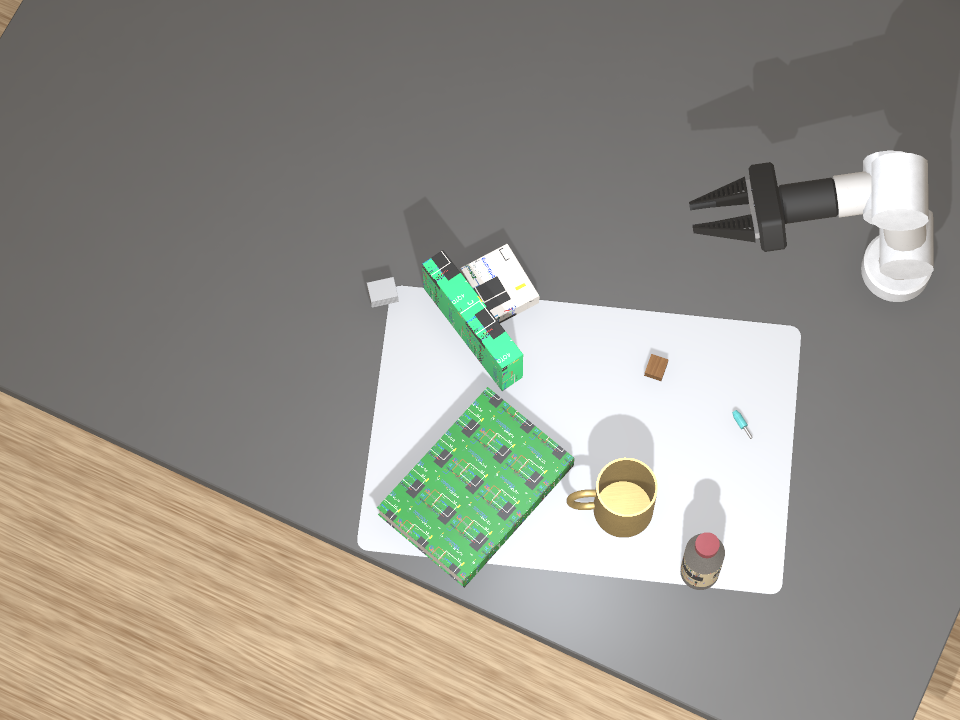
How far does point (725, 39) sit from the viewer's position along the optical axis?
353.2cm

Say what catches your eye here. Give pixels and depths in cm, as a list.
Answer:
- block [656,367]: 335.4 cm

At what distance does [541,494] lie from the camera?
3.275 metres

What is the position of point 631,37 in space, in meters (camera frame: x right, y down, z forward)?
(0.211, -0.449, 3.534)

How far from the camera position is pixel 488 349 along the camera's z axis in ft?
10.761

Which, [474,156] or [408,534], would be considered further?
[474,156]

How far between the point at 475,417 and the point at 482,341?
4.05 inches

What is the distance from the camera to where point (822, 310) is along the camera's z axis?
339.4 centimetres

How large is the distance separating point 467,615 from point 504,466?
2.478 ft

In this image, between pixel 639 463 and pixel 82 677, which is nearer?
pixel 639 463

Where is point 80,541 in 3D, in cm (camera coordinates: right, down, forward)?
(-63.6, 28.9, 403.9)

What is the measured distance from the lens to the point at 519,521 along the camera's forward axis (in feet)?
10.738

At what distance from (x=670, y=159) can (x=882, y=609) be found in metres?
0.682

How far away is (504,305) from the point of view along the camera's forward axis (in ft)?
11.051

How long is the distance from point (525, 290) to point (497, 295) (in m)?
0.038

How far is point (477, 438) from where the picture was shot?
10.829 ft

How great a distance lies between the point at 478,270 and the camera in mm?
3386
